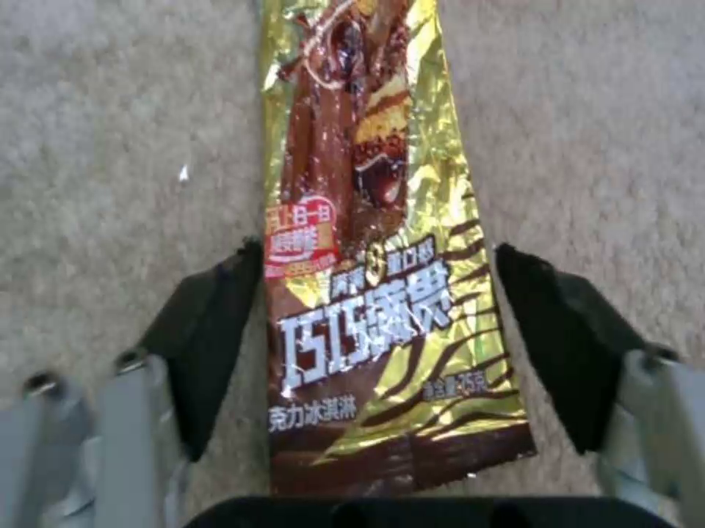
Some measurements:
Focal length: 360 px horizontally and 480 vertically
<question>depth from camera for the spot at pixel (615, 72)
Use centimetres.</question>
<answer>It's about 18.5 cm away.</answer>
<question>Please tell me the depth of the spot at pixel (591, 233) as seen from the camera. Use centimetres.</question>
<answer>I'd say 15.8 cm.</answer>
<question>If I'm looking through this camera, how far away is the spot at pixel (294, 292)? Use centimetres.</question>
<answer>The depth is 12.1 cm.</answer>
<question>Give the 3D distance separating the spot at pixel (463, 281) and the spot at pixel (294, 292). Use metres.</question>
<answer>Estimated: 0.059 m.</answer>
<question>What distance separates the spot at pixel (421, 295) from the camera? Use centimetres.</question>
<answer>Somewhere near 12.4 cm.</answer>
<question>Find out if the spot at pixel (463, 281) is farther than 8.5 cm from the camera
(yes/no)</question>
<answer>Yes</answer>
